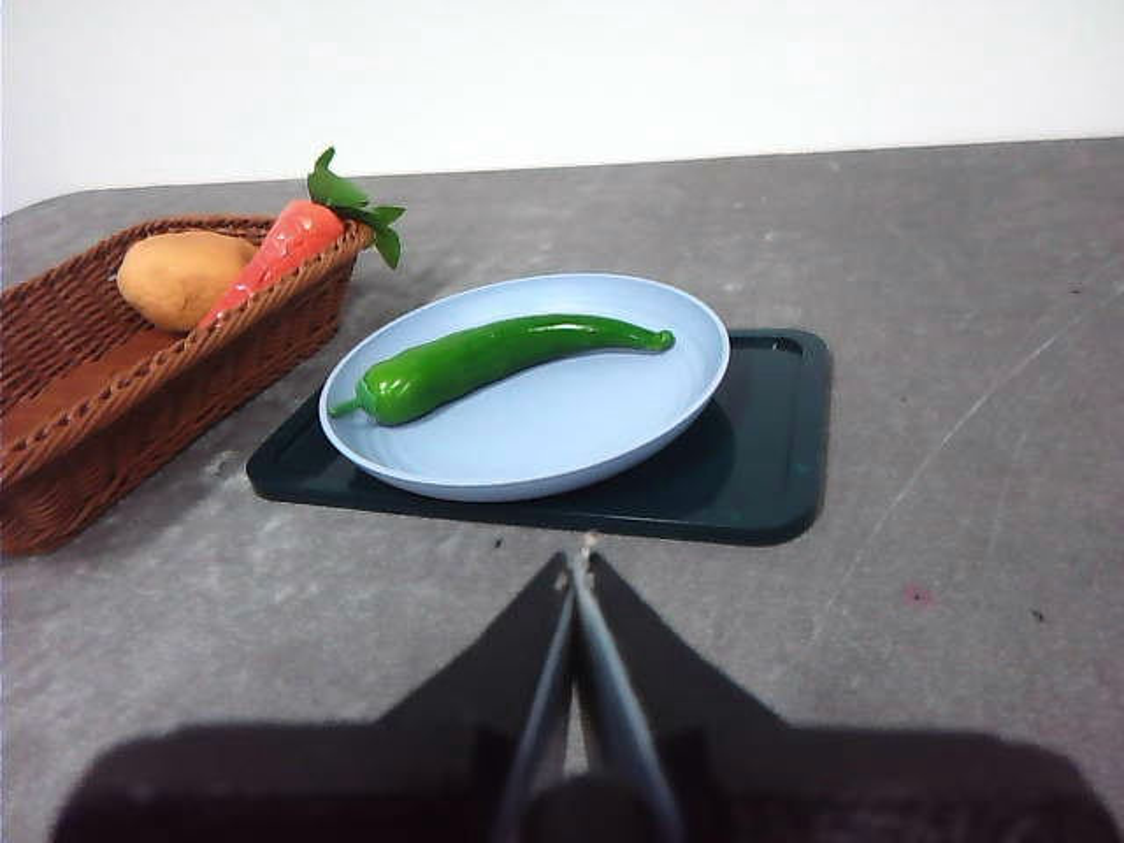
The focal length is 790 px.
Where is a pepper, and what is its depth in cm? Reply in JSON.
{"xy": [427, 376], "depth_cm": 38.6}
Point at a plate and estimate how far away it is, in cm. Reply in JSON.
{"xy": [559, 425], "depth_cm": 37.7}
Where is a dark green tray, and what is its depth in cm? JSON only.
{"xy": [740, 482], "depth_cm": 32.9}
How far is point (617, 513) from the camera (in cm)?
32.2
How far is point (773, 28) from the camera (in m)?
0.627
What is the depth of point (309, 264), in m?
0.441
